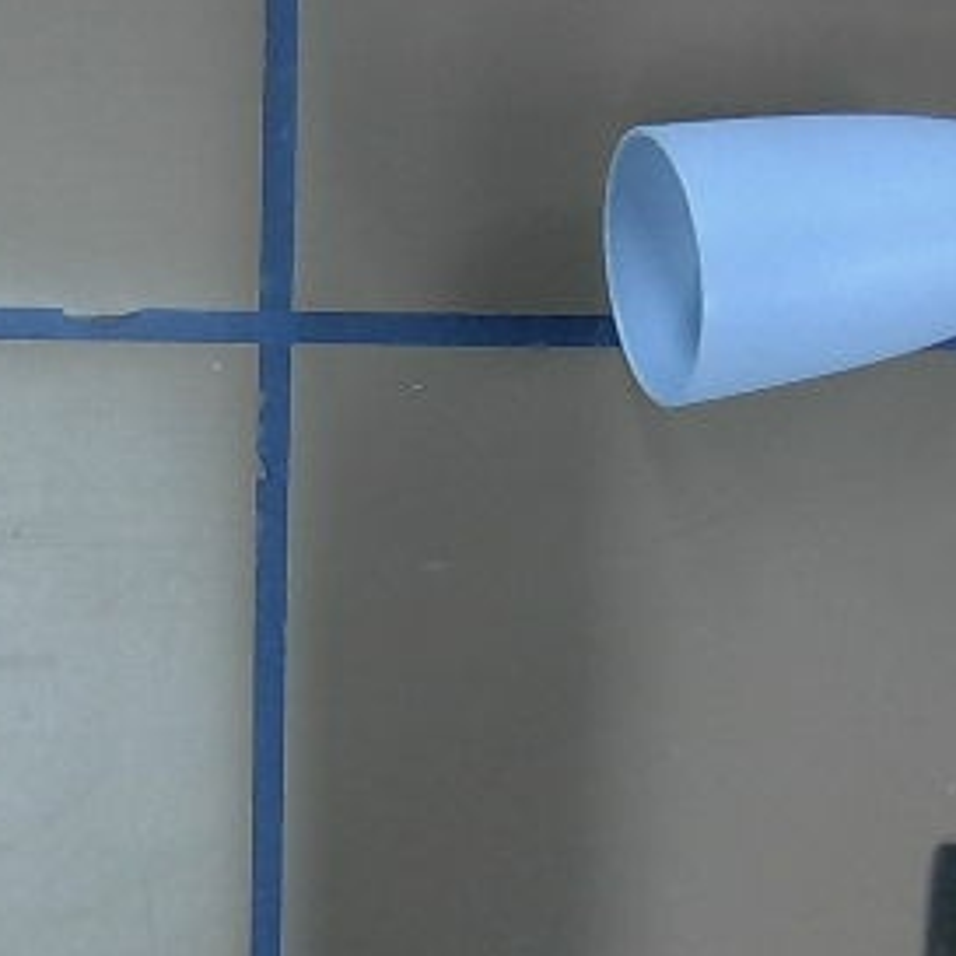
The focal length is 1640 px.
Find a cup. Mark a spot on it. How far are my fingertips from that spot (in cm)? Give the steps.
Where the fingertips would meet: pixel (433, 879), depth ~ 15.9 cm
Cup: pixel (796, 243), depth ~ 42.5 cm
Forward = object depth - fingertip depth = 42.5 - 15.9 = 26.6 cm
Right of the fingertips ~ 11.3 cm
Down from the fingertips ~ -10.0 cm
Distance = sqrt(forward**2 + right**2 + down**2) = sqrt(26.6**2 + 11.3**2 + (-10.0)**2) = 30.6 cm
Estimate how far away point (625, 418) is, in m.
0.502
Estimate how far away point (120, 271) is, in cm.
48.7
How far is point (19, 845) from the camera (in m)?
0.515
